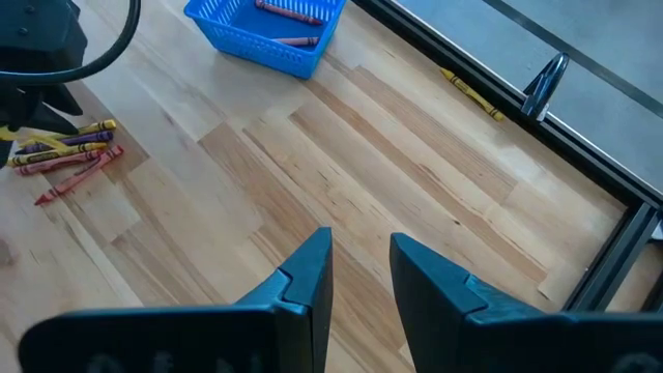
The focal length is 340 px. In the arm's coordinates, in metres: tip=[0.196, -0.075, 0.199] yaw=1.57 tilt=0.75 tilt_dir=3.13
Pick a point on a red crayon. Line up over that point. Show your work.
Red crayon: at (116, 150)
Spot straight below the gripper: (347, 297)
Error right in the picture ≈ -0.239 m
Error up in the picture ≈ 0.143 m
Picture right, in the arm's axes = (cos(yaw), sin(yaw)) = (cos(1.57), sin(1.57)) = (0.001, 1.000)
Picture up, in the arm's axes = (-sin(yaw), cos(yaw)) = (-1.000, 0.001)
Move = error right · picture right + error up · picture up = -0.239 · (0.001, 1.000) + 0.143 · (-1.000, 0.001) = (-0.143, -0.239) m
New position = tip + move = (0.196, -0.075) + (-0.143, -0.239) = (0.053, -0.314) m
Length of the move = √((-0.143)² + (-0.239)²) = 0.279 m
Lined up to begin with (within 0.02 m)? 0.279 ≥ 0.02, so no
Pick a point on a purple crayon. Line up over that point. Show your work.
Purple crayon: at (102, 136)
Spot straight below the gripper: (347, 297)
Error right in the picture ≈ -0.257 m
Error up in the picture ≈ 0.159 m
Picture right, in the arm's axes = (cos(yaw), sin(yaw)) = (cos(1.57), sin(1.57)) = (0.001, 1.000)
Picture up, in the arm's axes = (-sin(yaw), cos(yaw)) = (-1.000, 0.001)
Move = error right · picture right + error up · picture up = -0.257 · (0.001, 1.000) + 0.159 · (-1.000, 0.001) = (-0.159, -0.257) m
New position = tip + move = (0.196, -0.075) + (-0.159, -0.257) = (0.037, -0.332) m
Length of the move = √((-0.159)² + (-0.257)²) = 0.302 m
Lined up to begin with (within 0.02 m)? 0.302 ≥ 0.02, so no
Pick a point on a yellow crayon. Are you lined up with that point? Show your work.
Yellow crayon: at (454, 79)
Spot straight below the gripper: (347, 297)
Error right in the picture ≈ 0.130 m
Error up in the picture ≈ 0.246 m
Picture right, in the arm's axes = (cos(yaw), sin(yaw)) = (cos(1.57), sin(1.57)) = (0.001, 1.000)
Picture up, in the arm's axes = (-sin(yaw), cos(yaw)) = (-1.000, 0.001)
Move = error right · picture right + error up · picture up = 0.130 · (0.001, 1.000) + 0.246 · (-1.000, 0.001) = (-0.246, 0.130) m
New position = tip + move = (0.196, -0.075) + (-0.246, 0.130) = (-0.050, 0.055) m
Length of the move = √((-0.246)² + 0.130²) = 0.278 m
Lined up (within 0.02 m)? 0.278 ≥ 0.02, so no
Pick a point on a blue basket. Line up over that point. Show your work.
Blue basket: at (250, 42)
Spot straight below the gripper: (347, 297)
Error right in the picture ≈ -0.102 m
Error up in the picture ≈ 0.254 m
Picture right, in the arm's axes = (cos(yaw), sin(yaw)) = (cos(1.57), sin(1.57)) = (0.001, 1.000)
Picture up, in the arm's axes = (-sin(yaw), cos(yaw)) = (-1.000, 0.001)
Move = error right · picture right + error up · picture up = -0.102 · (0.001, 1.000) + 0.254 · (-1.000, 0.001) = (-0.254, -0.102) m
New position = tip + move = (0.196, -0.075) + (-0.254, -0.102) = (-0.058, -0.177) m
Length of the move = √((-0.254)² + (-0.102)²) = 0.274 m
Lined up to begin with (within 0.02 m)? 0.274 ≥ 0.02, so no
